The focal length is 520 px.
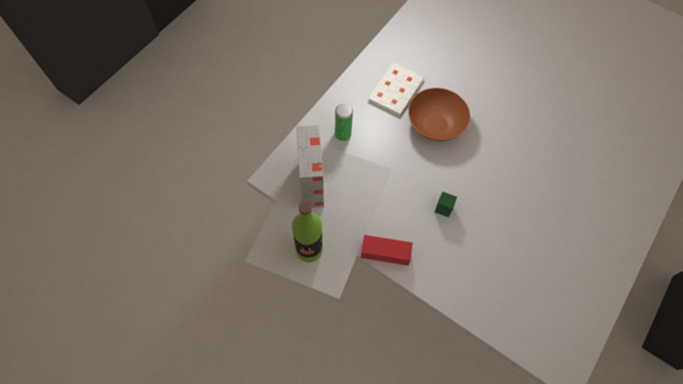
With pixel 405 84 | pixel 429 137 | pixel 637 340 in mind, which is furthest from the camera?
pixel 637 340

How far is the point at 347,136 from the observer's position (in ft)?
5.288

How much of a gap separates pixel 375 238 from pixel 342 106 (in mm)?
403

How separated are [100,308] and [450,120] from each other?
63.17 inches

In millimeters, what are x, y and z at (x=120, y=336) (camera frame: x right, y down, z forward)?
(-898, 586, 2114)

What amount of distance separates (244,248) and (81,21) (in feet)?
4.102

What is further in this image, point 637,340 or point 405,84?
point 637,340

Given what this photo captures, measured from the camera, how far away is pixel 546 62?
1792mm

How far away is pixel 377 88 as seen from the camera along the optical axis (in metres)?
1.706

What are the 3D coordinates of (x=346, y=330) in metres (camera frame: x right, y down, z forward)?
(0.020, 0.569, 2.145)

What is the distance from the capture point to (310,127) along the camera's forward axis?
4.661 feet

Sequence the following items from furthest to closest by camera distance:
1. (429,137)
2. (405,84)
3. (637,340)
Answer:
(637,340)
(405,84)
(429,137)

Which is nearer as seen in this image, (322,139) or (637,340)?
(322,139)

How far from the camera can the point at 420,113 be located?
1676 millimetres

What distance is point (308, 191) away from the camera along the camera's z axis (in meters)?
1.433

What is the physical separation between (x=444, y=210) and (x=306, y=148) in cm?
44.0

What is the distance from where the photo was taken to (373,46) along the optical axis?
1.807 metres

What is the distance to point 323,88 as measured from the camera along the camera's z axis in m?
2.670

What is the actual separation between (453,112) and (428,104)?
0.278 feet

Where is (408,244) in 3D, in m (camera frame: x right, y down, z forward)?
(0.187, 0.147, 1.441)

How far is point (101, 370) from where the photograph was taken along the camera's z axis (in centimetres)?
205.6

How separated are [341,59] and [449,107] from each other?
1210mm
